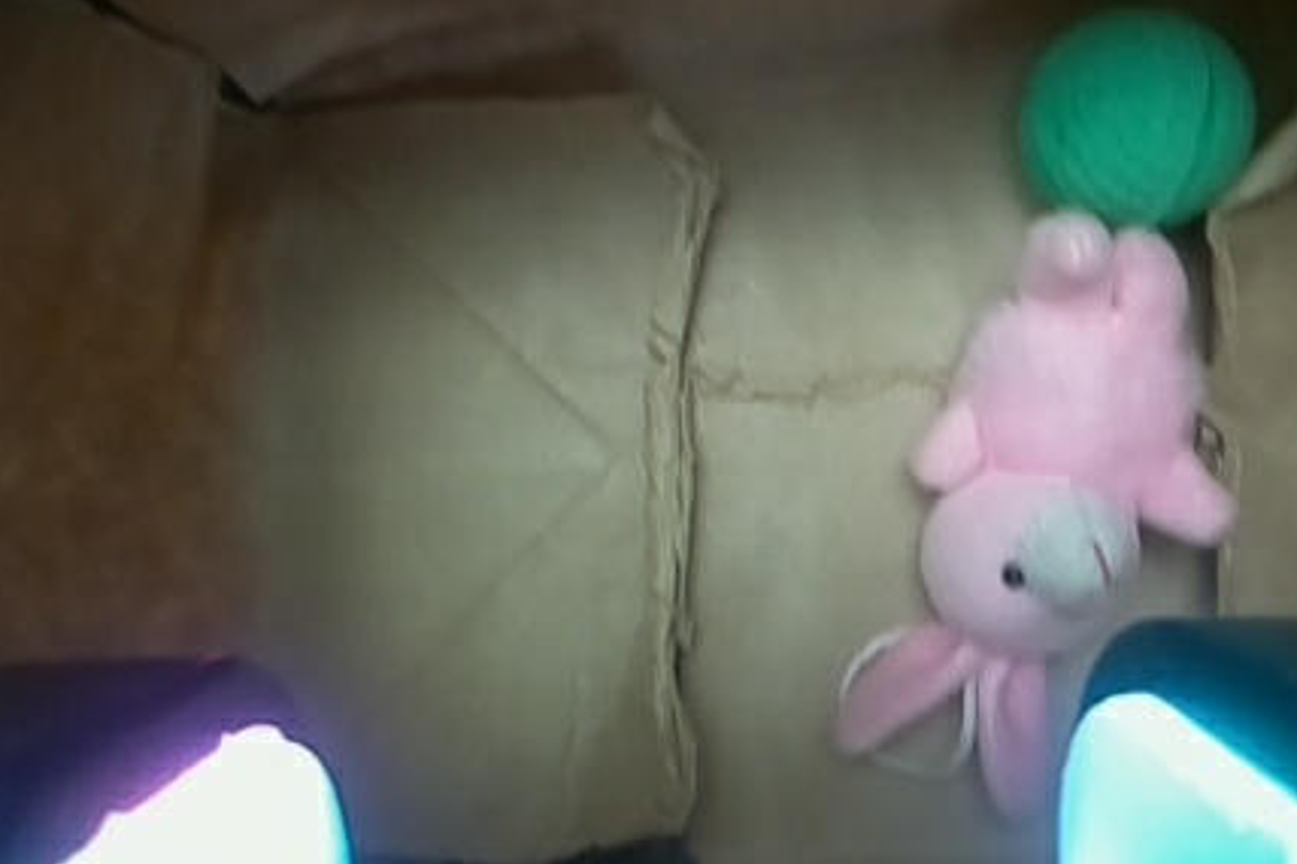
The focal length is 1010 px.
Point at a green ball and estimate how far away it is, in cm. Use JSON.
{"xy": [1131, 116], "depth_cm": 16.5}
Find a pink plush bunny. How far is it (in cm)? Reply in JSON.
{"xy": [1059, 489], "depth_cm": 16.4}
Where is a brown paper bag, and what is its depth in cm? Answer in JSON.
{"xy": [465, 447], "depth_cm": 20.0}
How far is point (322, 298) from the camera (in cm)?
20.6
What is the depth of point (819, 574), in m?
0.193
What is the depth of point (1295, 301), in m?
0.185
